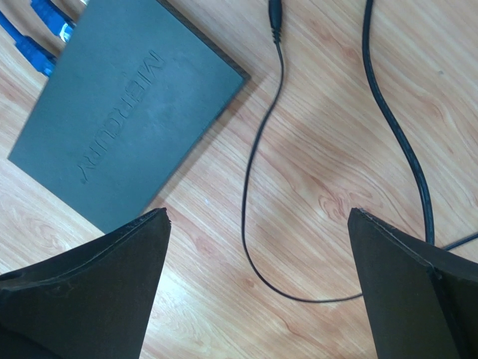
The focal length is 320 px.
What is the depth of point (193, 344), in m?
0.307
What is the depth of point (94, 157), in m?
0.222
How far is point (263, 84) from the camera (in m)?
0.213
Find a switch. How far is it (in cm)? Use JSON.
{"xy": [124, 104], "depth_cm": 20.5}
